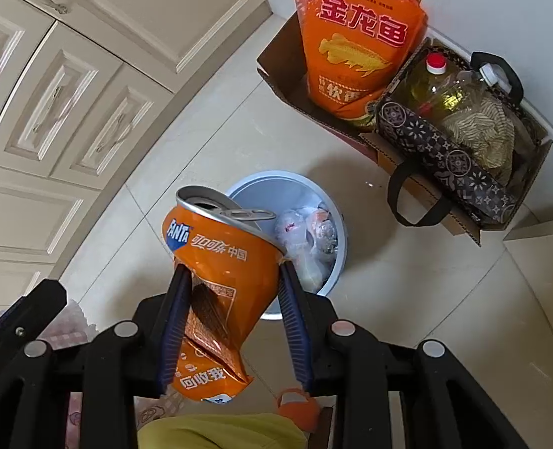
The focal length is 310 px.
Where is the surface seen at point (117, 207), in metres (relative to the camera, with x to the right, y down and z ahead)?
(-0.554, -0.051, 0.976)

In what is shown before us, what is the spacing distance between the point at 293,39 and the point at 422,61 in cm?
34.5

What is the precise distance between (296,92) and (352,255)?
422mm

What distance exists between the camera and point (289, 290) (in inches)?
4.18

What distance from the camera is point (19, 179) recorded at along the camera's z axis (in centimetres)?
62.0

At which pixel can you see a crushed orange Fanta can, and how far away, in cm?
(220, 256), 10.7 cm

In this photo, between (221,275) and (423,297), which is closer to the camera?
(221,275)

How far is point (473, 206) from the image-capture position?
1.270 feet

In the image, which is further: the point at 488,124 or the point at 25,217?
the point at 25,217

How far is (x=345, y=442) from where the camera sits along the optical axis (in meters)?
0.05

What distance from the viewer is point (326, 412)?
0.65 meters

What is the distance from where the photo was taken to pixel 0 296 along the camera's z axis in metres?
0.85

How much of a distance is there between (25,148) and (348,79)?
0.79m

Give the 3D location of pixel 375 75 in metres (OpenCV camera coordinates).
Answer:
(0.191, -0.266, 0.500)

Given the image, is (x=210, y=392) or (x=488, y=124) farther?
(x=488, y=124)

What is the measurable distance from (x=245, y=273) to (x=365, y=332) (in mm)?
47

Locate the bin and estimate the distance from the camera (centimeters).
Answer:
(340,231), 46.4 centimeters

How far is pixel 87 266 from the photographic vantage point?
3.336ft

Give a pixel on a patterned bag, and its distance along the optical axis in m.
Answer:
(447, 157), 0.387 m

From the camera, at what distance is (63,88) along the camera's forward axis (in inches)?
21.37
